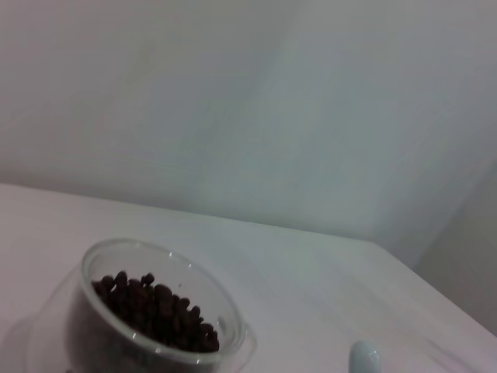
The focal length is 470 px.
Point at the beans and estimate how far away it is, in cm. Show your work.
Pixel: (156, 310)
Edge pixels: (105, 275), (215, 351)
Span in the image = √((215 - 105)² + (351 - 275)²) = 134 px
Actual span ≈ 6.9 cm
Depth = focal length · actual span / span in the image = 470 · 6.9 / 134 = 24.2 cm
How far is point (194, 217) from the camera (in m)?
0.56
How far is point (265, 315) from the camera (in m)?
0.44
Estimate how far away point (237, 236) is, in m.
0.58
